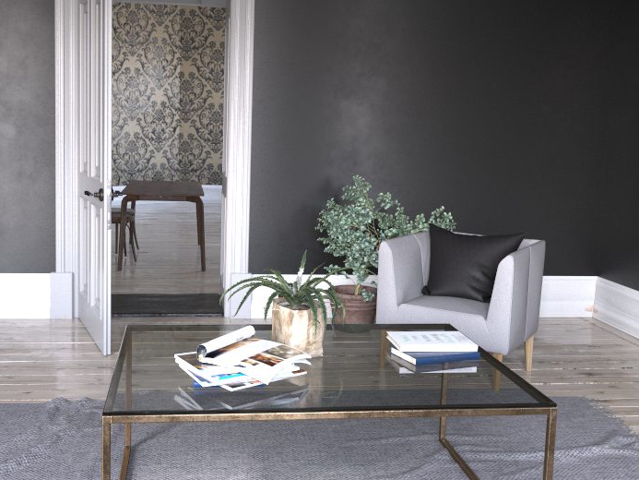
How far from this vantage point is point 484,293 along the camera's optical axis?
186 inches

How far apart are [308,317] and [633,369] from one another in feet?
9.66

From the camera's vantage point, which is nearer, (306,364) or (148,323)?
(306,364)

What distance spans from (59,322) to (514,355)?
124 inches

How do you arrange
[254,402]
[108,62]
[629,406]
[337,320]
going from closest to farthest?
1. [254,402]
2. [629,406]
3. [108,62]
4. [337,320]

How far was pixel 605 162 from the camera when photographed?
6473 mm

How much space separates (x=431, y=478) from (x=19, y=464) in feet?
5.59

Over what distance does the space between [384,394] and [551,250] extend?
4143 mm

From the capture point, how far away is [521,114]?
20.7 feet

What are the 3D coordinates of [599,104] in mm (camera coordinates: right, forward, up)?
(2181, 6401, 1052)

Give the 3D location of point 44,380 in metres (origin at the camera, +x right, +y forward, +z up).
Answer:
(-1.52, 4.49, -0.78)

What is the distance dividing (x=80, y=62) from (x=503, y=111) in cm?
315

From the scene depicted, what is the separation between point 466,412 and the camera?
8.66 ft

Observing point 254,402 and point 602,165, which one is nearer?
point 254,402

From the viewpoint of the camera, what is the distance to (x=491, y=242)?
482 centimetres

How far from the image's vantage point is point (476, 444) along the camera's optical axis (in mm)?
3810

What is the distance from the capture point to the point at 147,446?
3.63 meters

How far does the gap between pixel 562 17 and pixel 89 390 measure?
4400 mm

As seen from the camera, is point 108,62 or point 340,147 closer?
point 108,62

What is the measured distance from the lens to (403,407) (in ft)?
8.55

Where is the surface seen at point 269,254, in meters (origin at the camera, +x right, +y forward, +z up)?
(-0.37, 6.13, -0.11)

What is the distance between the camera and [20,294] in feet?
19.2

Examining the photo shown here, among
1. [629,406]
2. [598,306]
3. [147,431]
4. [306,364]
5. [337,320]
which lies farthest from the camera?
[598,306]
